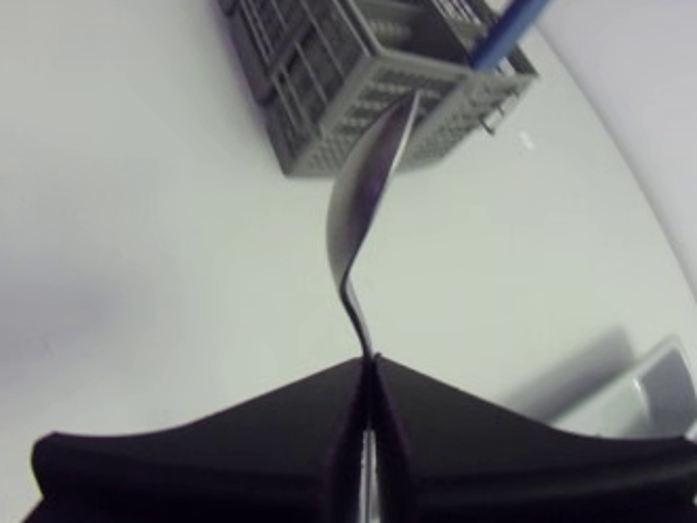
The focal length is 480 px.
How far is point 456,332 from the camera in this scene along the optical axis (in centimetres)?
31.5

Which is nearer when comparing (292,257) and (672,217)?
(292,257)

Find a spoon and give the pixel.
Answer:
(357, 204)

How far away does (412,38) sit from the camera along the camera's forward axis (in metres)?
0.273

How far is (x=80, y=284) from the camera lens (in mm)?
213

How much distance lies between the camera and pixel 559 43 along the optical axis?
68.3cm

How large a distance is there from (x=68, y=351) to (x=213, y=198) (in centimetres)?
12.2

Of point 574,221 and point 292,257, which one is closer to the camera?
point 292,257

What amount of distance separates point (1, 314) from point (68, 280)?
0.041 meters

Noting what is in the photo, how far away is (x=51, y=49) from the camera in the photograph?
0.831ft

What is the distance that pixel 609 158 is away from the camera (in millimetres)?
590

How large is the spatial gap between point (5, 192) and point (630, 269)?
1.909 feet

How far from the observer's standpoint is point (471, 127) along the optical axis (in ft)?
1.060

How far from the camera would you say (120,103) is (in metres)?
0.265

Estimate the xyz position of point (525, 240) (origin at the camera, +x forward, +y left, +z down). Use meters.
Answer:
(0.401, -0.156, -0.018)

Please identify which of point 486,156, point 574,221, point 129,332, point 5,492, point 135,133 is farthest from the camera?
point 574,221

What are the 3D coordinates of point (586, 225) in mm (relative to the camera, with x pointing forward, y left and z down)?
(469, -256, -37)

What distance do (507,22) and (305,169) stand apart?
0.492 ft
